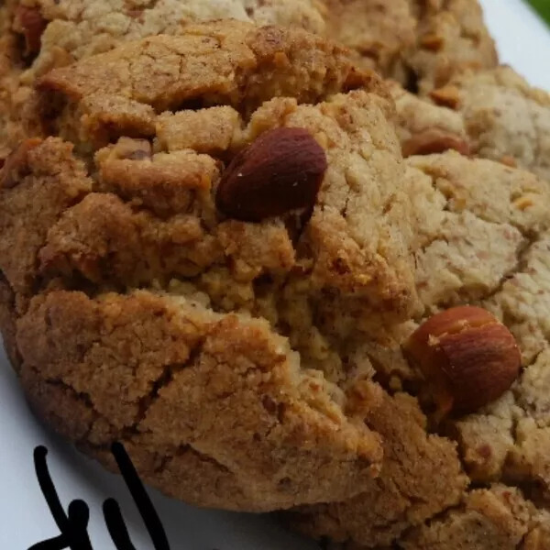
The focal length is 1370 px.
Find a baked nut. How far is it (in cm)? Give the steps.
Position in the image: (465, 357)
Opposite edges: (418, 328), (509, 388)
Size in pixels = sqrt((509 - 418)**2 + (388 - 328)**2) = 109 px
Actual size ~ 1.5 cm
Distance from the camera = focal length * actual size / size in pixels = 1370 * 1.5 / 109 = 18.9 cm
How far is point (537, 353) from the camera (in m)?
0.197
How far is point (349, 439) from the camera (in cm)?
17.9
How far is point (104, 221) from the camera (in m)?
0.180
